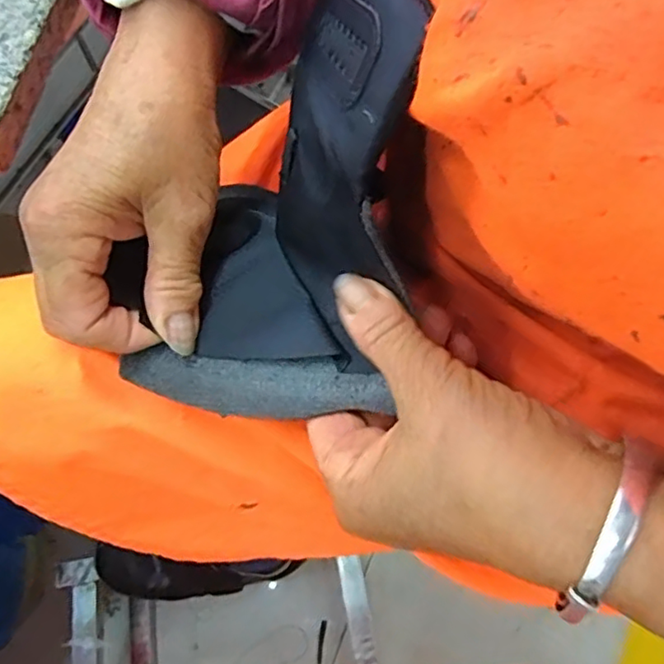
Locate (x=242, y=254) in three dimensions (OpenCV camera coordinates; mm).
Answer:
(-39, -34, 258)

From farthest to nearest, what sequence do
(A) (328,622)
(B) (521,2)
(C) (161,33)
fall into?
(A) (328,622), (C) (161,33), (B) (521,2)

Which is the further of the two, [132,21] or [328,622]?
[328,622]

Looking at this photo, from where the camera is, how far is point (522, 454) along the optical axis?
0.161 meters

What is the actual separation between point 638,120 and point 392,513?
0.417ft

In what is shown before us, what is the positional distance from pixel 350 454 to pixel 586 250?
10.2 cm

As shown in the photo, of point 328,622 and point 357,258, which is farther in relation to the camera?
point 328,622

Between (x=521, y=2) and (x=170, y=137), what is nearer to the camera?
(x=521, y=2)

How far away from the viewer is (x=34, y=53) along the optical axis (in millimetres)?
288

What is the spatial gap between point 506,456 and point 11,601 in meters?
0.700

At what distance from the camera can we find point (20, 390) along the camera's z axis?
10.03 inches

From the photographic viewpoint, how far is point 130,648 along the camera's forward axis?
2.716ft

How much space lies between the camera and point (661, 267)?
123 mm

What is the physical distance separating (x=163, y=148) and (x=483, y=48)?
0.391 feet

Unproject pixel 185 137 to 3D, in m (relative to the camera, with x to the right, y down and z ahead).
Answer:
(-0.053, -0.071, 0.212)

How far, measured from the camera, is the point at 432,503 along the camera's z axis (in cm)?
17.6

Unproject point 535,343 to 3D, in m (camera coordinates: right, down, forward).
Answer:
(0.080, 0.004, 0.235)

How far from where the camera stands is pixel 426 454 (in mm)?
179

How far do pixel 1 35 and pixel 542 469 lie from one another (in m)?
0.311

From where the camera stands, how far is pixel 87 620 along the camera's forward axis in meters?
0.652

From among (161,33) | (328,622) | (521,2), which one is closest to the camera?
(521,2)

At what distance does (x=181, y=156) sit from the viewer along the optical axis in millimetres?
213

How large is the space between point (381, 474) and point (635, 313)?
0.289 ft
